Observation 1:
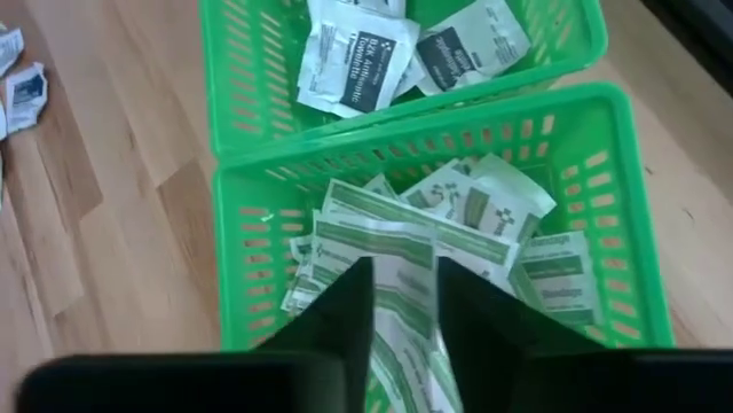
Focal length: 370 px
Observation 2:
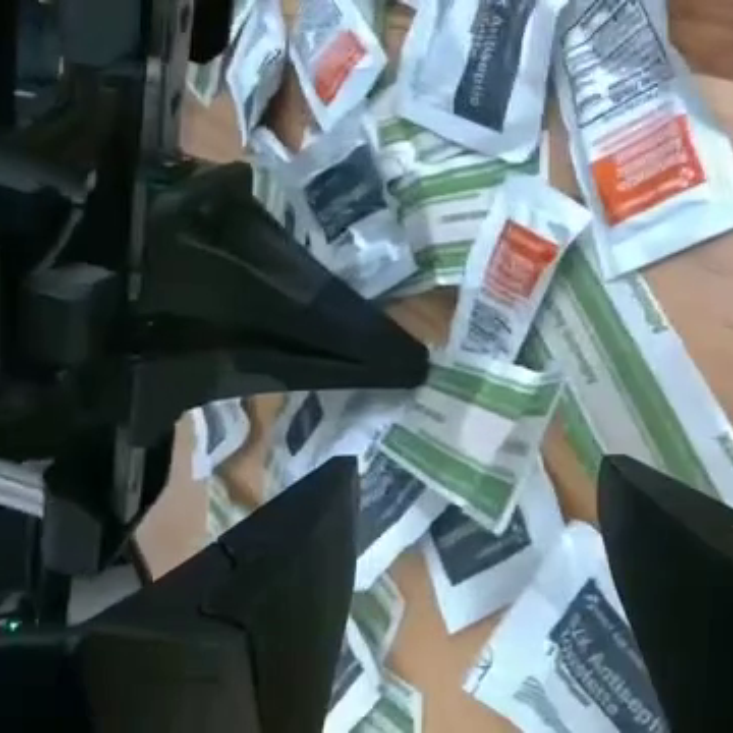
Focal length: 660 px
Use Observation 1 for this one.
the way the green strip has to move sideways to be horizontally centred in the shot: left.
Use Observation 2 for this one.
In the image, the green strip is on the right.
